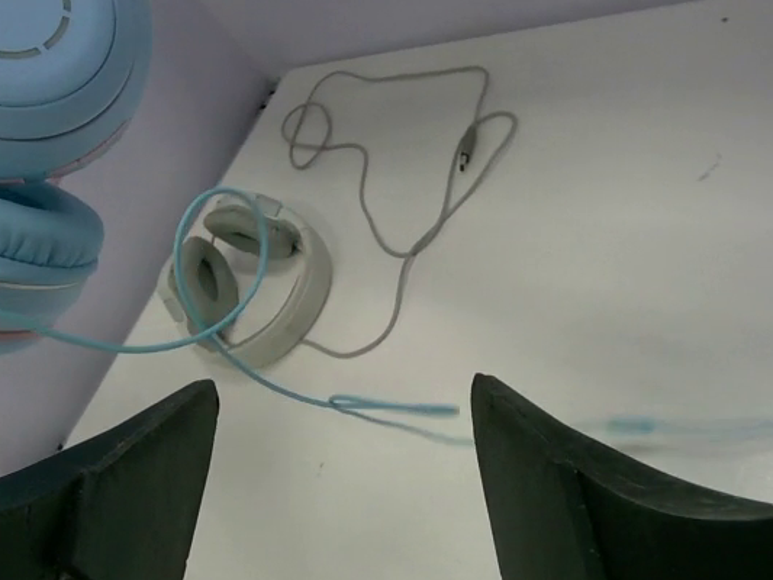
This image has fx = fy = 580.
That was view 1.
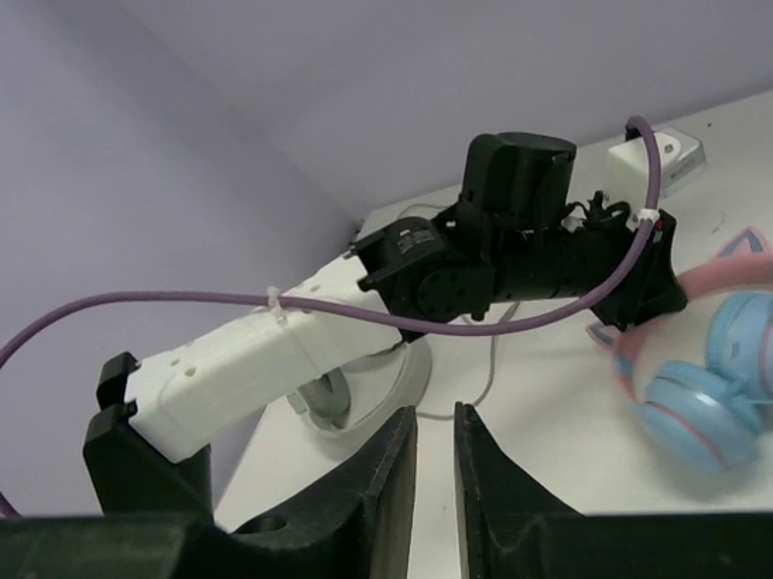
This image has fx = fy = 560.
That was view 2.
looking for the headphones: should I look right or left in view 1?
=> left
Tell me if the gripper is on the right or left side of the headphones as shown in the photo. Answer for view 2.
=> left
